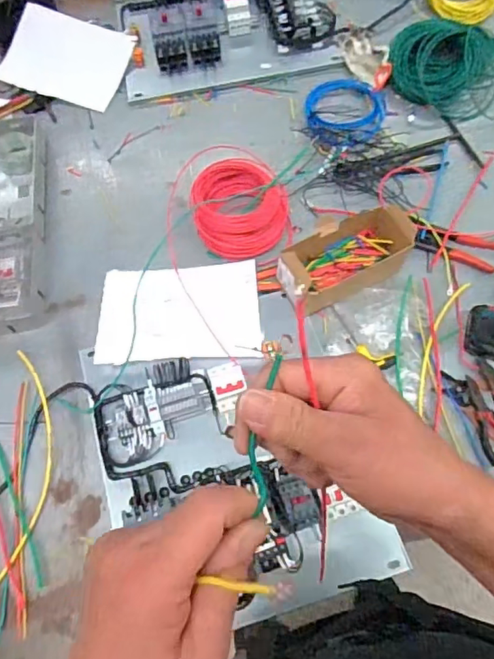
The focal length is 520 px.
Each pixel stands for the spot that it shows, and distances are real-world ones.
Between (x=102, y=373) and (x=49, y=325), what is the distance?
149mm

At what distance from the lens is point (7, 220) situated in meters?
1.054

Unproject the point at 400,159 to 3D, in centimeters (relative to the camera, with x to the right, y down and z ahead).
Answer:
(31.9, -35.4, 109.2)

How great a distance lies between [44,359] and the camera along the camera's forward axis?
93.1 centimetres

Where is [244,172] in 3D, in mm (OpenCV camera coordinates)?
(-6, -309, 1024)

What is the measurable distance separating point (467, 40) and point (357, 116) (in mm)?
262

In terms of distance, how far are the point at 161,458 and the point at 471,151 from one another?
866 mm

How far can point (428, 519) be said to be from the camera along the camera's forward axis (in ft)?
0.915

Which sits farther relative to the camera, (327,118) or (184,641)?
(327,118)

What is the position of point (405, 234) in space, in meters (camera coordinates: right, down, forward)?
(0.281, -0.169, 0.933)

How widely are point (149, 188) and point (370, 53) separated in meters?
0.609

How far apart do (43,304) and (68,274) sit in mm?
88

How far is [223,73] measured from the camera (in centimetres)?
123.8

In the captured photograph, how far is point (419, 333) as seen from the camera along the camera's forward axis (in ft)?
3.042

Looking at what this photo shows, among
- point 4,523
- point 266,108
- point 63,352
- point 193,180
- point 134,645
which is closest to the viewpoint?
point 134,645

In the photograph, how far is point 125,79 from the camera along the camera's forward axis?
1.216m

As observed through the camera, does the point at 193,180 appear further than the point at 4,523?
Yes

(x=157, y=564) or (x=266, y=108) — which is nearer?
(x=157, y=564)

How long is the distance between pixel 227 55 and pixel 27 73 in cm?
48.0

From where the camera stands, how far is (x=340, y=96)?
115.4 centimetres

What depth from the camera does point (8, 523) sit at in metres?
0.833

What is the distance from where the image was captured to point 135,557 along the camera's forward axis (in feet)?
0.802

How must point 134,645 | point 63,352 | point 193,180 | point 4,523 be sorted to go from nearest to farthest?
point 134,645
point 4,523
point 63,352
point 193,180
